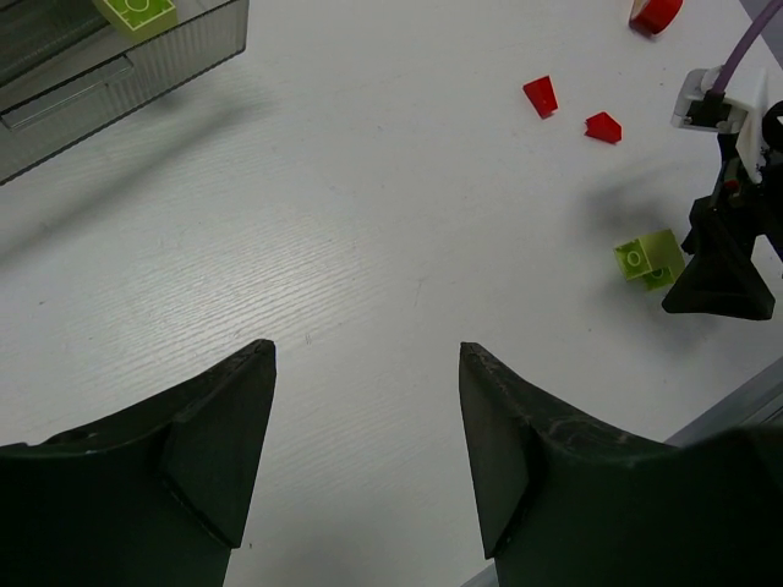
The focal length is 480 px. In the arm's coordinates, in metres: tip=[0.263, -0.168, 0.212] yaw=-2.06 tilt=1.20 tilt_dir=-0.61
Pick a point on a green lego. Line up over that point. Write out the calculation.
Green lego: pixel (651, 257)
Going straight down, the gripper lands at: (294, 402)
Error right in the image: about 0.290 m
Error up in the image: about 0.125 m
Image right, in the arm's axes = (cos(yaw), sin(yaw)) = (cos(-2.06), sin(-2.06)) = (-0.470, -0.883)
Image up, in the arm's axes = (-sin(yaw), cos(yaw)) = (0.883, -0.470)
Move = error right * image right + error up * image up = 0.290 * (-0.470, -0.883) + 0.125 * (0.883, -0.470) = (-0.026, -0.315) m
Goal = tip + move = (0.263, -0.168) + (-0.026, -0.315) = (0.237, -0.483) m
Distance to move = sqrt((-0.026)^2 + (-0.315)^2) = 0.316 m
Lined up before moving (within 0.02 m)? 0.316 >= 0.02, so no
